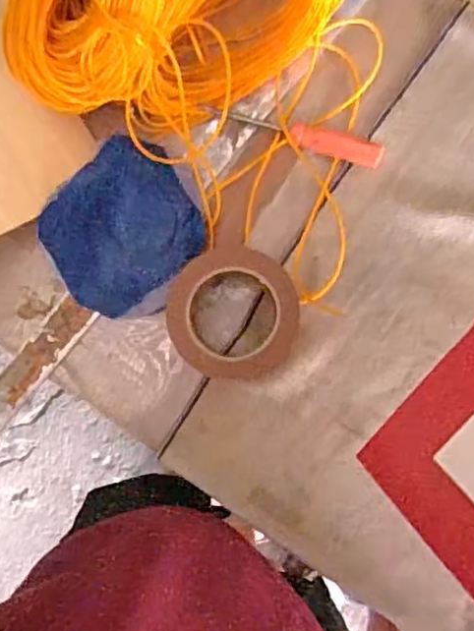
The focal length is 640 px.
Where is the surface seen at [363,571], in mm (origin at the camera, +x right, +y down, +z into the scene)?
(114, 232, 574)

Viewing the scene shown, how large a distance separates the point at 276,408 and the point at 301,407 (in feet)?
0.075

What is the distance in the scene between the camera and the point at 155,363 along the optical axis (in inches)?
23.37

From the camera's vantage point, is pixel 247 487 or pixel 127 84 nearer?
pixel 127 84

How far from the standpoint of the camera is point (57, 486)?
4.483 feet

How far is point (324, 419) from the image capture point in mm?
590

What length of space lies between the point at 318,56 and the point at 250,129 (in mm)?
90

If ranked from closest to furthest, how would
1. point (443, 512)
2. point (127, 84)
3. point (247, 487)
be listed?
point (443, 512), point (127, 84), point (247, 487)

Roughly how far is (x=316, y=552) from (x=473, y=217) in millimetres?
339

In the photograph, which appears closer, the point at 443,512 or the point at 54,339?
the point at 443,512

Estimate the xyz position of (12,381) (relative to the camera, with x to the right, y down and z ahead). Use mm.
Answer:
(-216, 64, 599)

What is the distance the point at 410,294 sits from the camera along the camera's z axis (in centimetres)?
59.3

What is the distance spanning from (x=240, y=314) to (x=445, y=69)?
0.947ft

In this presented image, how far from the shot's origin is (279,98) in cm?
59.9

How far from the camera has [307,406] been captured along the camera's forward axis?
0.592 m

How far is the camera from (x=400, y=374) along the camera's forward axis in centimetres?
58.3

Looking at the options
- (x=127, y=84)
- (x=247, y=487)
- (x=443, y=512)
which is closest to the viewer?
(x=443, y=512)

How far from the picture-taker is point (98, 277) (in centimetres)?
59.8

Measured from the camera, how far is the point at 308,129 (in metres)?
0.585

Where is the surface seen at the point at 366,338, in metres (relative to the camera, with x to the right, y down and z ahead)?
(0.117, 0.021, 0.586)

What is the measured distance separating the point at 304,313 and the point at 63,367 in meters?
0.234

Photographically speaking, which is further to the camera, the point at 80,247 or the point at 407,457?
the point at 80,247

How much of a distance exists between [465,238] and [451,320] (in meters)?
0.076
